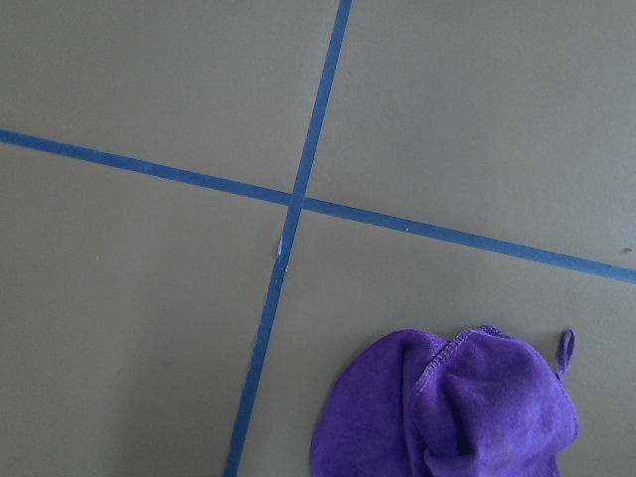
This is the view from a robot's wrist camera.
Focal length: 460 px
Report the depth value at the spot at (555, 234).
35.7 cm
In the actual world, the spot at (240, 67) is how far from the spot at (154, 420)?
27.6 cm
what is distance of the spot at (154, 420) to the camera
32.0 cm
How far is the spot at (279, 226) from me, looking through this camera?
34.9 cm
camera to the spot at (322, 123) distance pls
36.7 cm
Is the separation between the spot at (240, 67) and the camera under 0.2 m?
no
